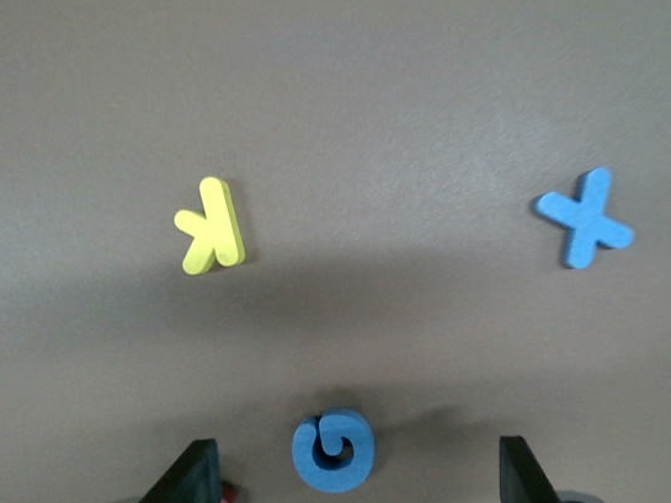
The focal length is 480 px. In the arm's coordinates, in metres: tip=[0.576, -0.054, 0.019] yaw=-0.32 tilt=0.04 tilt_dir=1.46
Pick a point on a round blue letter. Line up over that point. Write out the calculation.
Round blue letter: pixel (331, 450)
Spot straight below the gripper: (363, 425)
Gap right in the image ≈ -0.012 m
Gap up in the image ≈ -0.010 m
Image right, in the arm's axes = (cos(yaw), sin(yaw)) = (cos(-0.32), sin(-0.32)) = (0.949, -0.315)
Image up, in the arm's axes = (-sin(yaw), cos(yaw)) = (0.315, 0.949)
Move = gap right × image right + gap up × image up = -0.012 × (0.949, -0.315) + (-0.010) × (0.315, 0.949) = (-0.015, -0.006) m
Goal = tip + move = (0.576, -0.054) + (-0.015, -0.006) = (0.561, -0.060) m
Length of the move = √((-0.015)² + (-0.006)²) = 0.016 m
Lined up before moving (within 0.02 m)? 0.016 < 0.02, so yes
